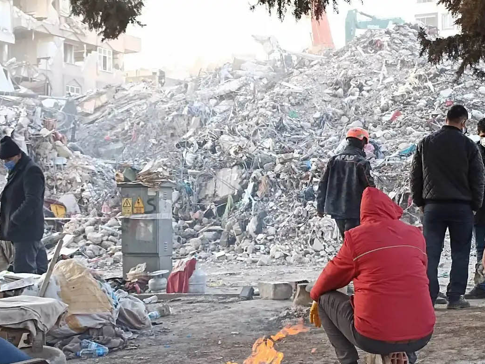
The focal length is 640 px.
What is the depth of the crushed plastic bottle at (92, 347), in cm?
563.3
